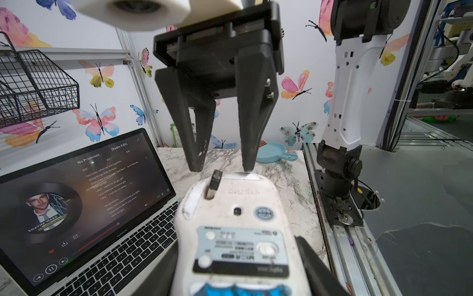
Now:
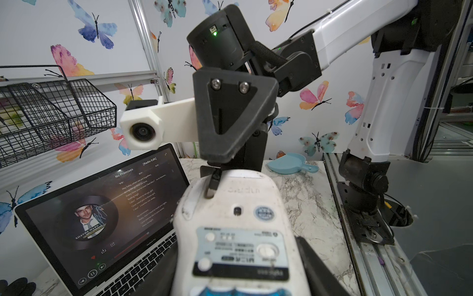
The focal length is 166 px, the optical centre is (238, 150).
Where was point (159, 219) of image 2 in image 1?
[131, 209]
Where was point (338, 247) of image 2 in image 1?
[313, 230]
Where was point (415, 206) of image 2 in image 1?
[382, 191]
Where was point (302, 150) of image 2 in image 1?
[282, 139]
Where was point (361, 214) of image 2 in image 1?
[335, 199]
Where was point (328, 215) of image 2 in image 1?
[305, 201]
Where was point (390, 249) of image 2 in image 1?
[359, 230]
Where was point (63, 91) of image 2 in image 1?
[11, 64]
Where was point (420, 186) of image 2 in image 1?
[387, 173]
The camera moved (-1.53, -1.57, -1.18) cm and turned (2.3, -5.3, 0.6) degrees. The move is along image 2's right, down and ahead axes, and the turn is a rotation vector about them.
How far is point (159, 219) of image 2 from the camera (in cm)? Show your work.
Match in image 1: (131, 209)
Lens distortion: small
Without the rotation = (131, 209) rotated by (-2.3, 5.3, -0.6) degrees = (151, 214)
Disparity in x = 151 - 159 = -8 px, too small to triangulate
Estimated depth ≈ 43.3 cm
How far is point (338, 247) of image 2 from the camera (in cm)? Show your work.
Match in image 1: (313, 230)
Lens distortion: small, but non-square pixels can throw off triangulation
Estimated depth ≈ 36.1 cm
